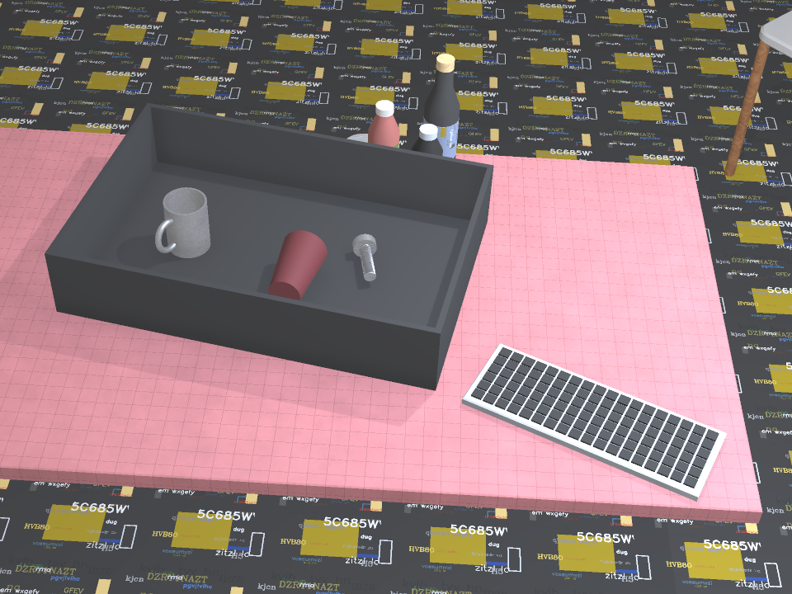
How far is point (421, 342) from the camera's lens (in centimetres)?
179.5

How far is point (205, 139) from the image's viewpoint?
84.99 inches

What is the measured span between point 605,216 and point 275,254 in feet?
1.865

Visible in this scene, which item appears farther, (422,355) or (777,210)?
(777,210)

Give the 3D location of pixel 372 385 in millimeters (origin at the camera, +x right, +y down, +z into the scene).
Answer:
(-35, 131, 1860)

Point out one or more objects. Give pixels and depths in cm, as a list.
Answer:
- bolt (365, 253): 202.2 cm
- keyboard (596, 421): 180.3 cm

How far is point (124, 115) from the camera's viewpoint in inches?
142.54

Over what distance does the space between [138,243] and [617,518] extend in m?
1.202

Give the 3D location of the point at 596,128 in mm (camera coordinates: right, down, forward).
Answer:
(582, -489, 3657)

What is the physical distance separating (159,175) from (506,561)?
3.448 ft

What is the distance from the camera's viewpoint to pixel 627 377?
74.42 inches

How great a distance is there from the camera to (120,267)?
1.848 m

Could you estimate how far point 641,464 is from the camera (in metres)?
1.749

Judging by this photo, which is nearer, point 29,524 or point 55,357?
point 55,357

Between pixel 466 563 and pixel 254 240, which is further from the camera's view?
pixel 466 563

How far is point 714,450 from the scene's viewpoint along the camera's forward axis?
1776 mm

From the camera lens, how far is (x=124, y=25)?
3959 mm

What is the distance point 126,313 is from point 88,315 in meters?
0.068
